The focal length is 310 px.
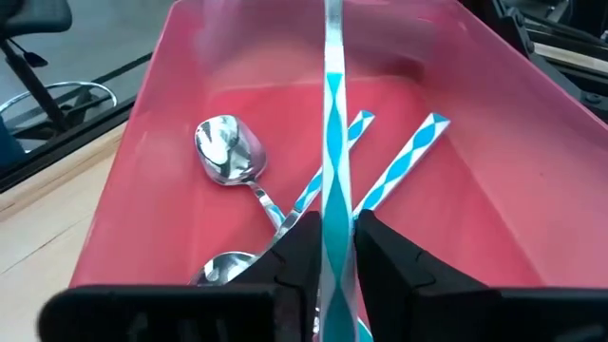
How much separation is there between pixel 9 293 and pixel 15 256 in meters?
0.018

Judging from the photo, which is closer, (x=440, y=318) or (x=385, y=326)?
(x=440, y=318)

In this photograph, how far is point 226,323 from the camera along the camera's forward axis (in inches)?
1.37

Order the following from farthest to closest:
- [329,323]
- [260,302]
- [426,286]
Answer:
1. [329,323]
2. [426,286]
3. [260,302]

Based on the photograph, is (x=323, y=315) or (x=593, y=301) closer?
(x=593, y=301)

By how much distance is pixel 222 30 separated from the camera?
21.0 cm

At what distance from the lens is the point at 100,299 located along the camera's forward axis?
3.4 centimetres

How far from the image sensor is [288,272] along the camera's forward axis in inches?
2.50

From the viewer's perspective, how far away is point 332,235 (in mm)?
96

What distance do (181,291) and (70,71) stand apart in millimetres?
1927

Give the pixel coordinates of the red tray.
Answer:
(494,142)

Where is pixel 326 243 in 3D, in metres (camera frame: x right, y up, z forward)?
(0.005, -0.022, 0.095)

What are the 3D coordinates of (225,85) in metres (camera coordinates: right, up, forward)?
(-0.060, 0.062, 0.222)

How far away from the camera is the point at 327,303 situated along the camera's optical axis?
0.093 m

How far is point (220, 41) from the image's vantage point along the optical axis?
8.35 inches

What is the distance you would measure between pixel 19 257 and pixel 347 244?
14.9cm

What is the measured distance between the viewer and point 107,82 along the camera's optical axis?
4.771 feet
